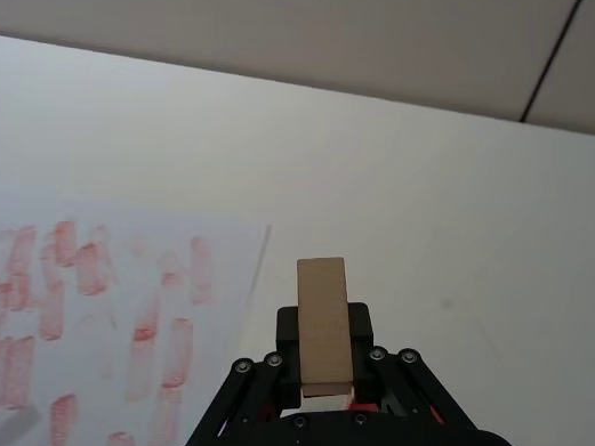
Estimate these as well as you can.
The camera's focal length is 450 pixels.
sensor-to-surface at x=335, y=74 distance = 40 cm
the surface at x=314, y=420 z distance from camera = 12 cm
3D distance between the surface at x=194, y=218 and the surface at x=335, y=74 = 19 cm
distance from camera to the surface at x=127, y=173 = 34 cm
distance from camera to the surface at x=544, y=282 = 29 cm
nearer item, the surface at x=565, y=131 vs the surface at x=194, y=218 = The surface at x=194, y=218
the surface at x=457, y=22 camera depth = 34 cm
